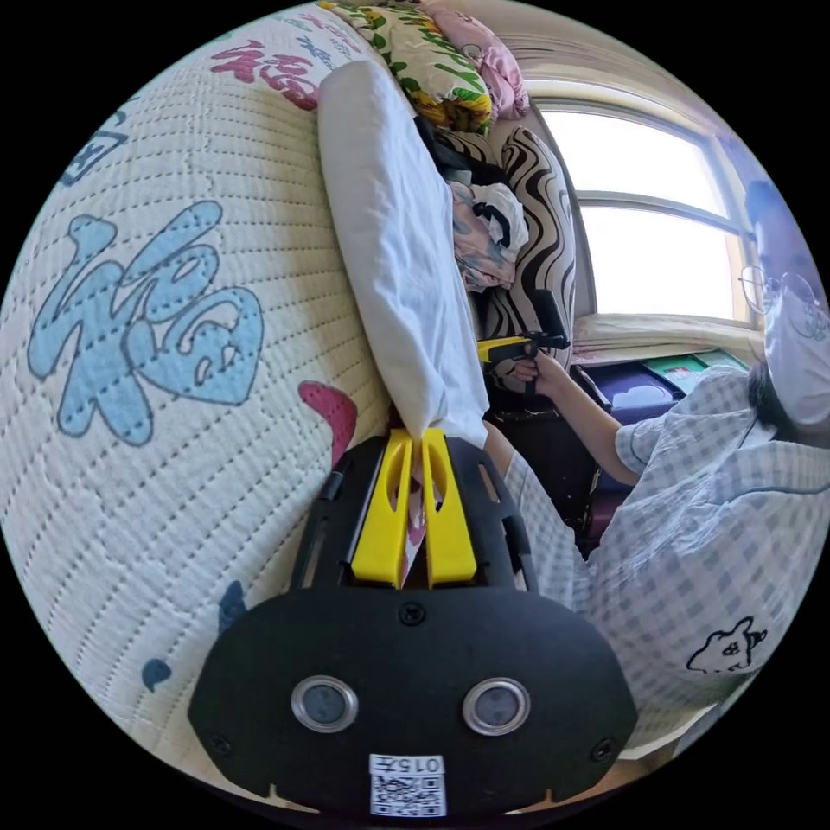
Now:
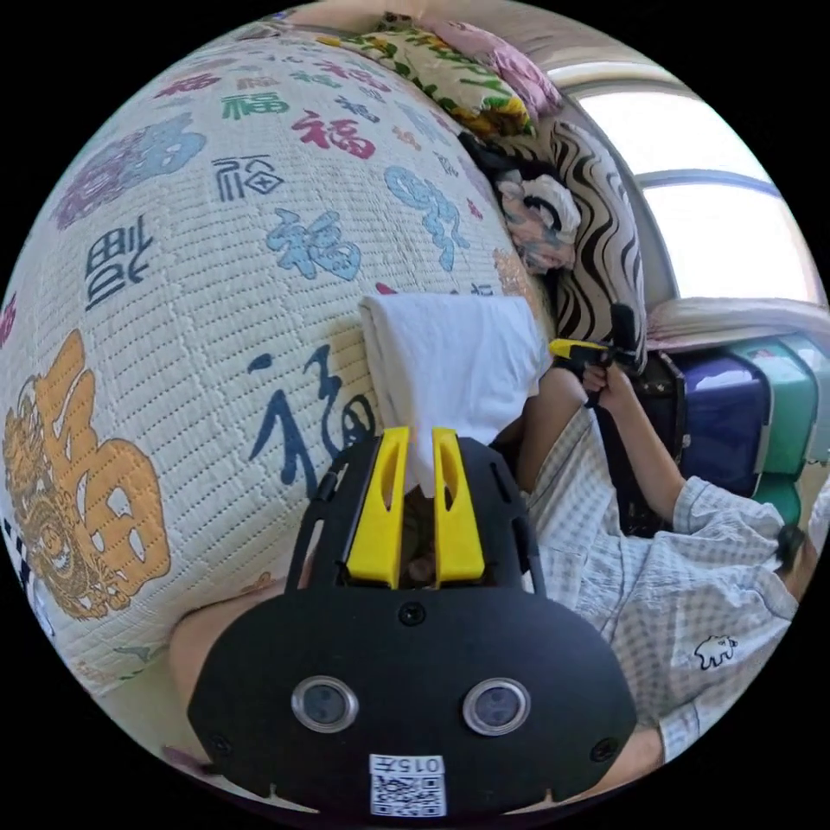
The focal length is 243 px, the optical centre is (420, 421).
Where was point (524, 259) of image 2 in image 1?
[463, 275]
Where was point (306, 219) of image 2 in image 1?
[134, 232]
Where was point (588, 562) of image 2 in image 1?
hidden
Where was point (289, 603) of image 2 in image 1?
on the gripper
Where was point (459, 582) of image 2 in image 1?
on the gripper
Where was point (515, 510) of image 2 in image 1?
on the gripper
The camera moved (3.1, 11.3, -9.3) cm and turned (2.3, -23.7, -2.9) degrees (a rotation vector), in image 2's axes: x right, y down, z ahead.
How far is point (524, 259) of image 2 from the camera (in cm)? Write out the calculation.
Same point in image 1: (463, 275)
Lens distortion: too large to triangulate
Depth by eye ~ 48.4 cm
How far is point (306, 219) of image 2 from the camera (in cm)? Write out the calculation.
Same point in image 1: (134, 232)
Lens distortion: too large to triangulate
Depth by eye ~ 14.9 cm
